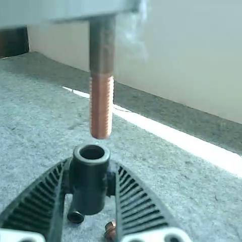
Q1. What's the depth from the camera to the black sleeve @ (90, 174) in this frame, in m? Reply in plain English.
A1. Relative to the camera, the black sleeve @ (90, 174) sits at a depth of 0.109 meters.

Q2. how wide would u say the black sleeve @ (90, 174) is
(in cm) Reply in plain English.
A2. For the black sleeve @ (90, 174), the width is 1.9 centimeters.

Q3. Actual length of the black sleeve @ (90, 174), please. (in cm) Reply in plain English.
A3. Measured end to end, the black sleeve @ (90, 174) is approximately 3.8 centimeters.

